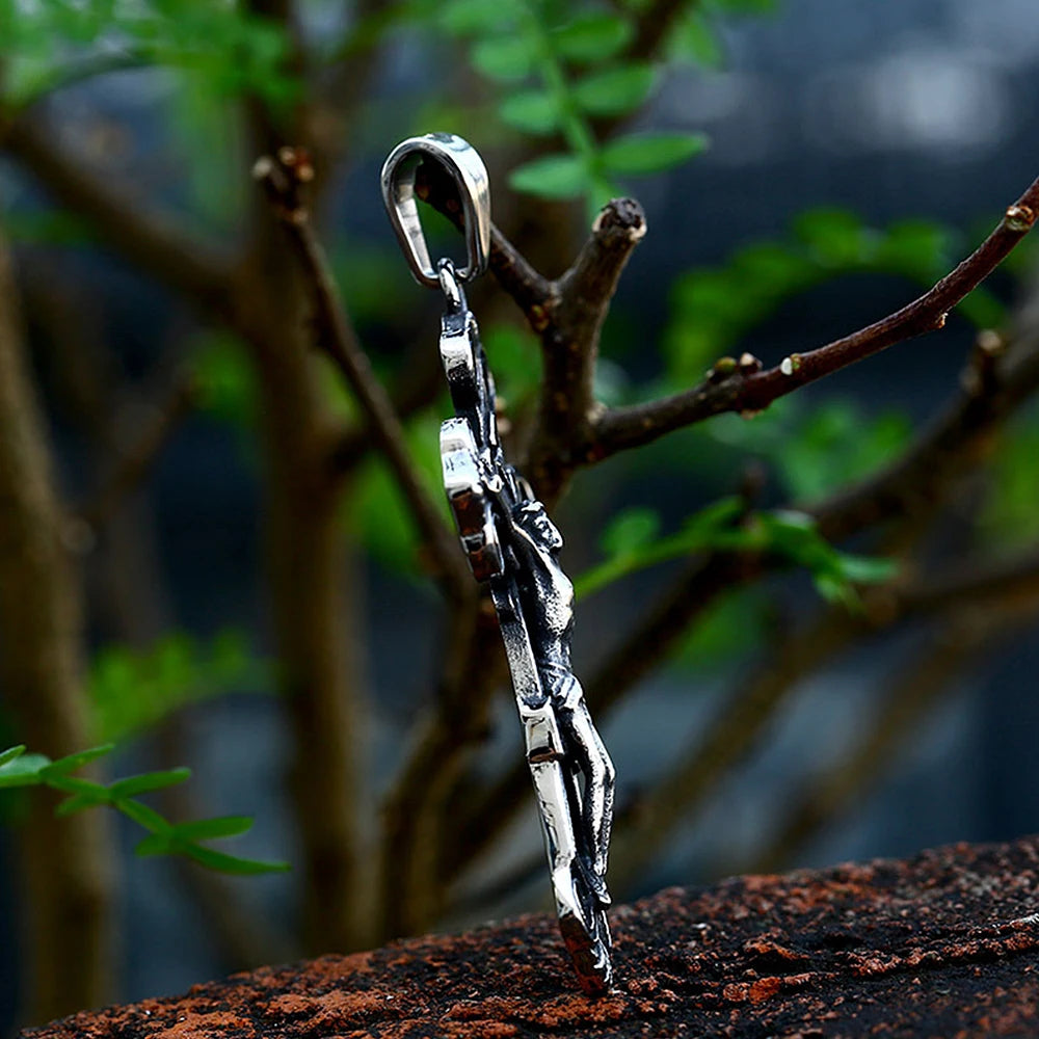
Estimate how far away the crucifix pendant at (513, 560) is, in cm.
25.8
